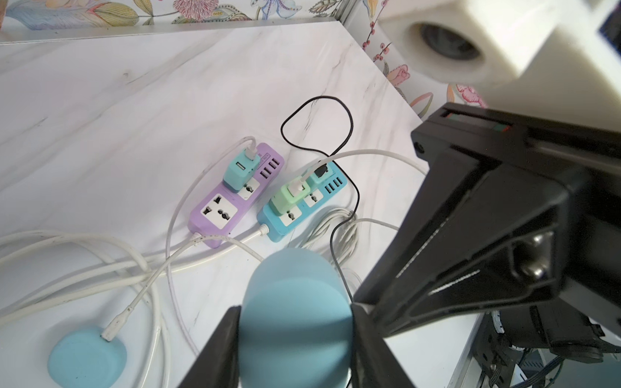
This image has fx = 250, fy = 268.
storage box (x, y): No storage box in view
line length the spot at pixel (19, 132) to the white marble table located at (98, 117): 0.078 meters
